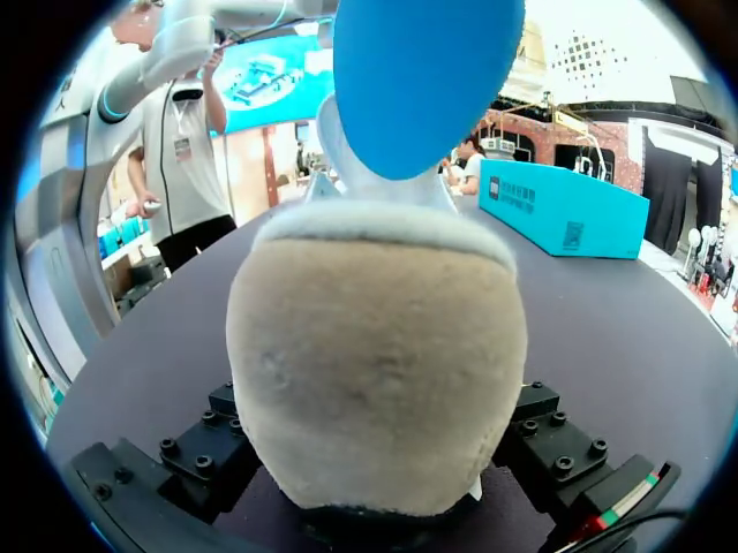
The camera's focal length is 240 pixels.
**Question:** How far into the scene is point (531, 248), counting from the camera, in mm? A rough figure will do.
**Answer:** 350 mm

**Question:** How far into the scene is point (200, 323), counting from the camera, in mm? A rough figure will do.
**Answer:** 198 mm

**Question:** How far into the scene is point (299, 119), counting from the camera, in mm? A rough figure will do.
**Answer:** 1110 mm

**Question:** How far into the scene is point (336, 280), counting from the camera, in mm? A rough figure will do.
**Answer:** 45 mm

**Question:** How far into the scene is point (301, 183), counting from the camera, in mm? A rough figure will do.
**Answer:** 2304 mm

